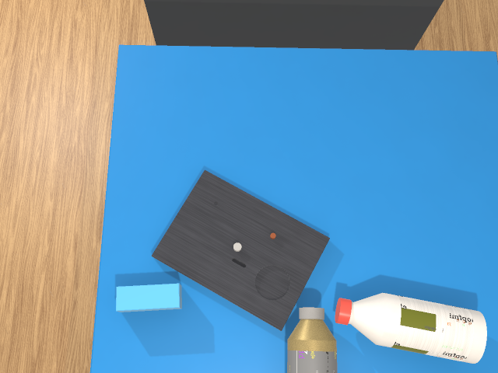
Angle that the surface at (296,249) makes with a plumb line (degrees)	90
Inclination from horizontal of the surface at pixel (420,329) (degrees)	12
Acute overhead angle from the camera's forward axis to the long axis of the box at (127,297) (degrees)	83
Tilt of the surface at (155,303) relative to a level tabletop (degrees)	0
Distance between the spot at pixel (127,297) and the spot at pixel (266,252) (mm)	179
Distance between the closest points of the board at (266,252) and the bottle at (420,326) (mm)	44
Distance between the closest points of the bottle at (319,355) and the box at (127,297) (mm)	133
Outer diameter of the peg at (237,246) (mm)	10
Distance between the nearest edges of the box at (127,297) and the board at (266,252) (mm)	13
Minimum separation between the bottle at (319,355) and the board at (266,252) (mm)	11
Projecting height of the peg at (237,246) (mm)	8
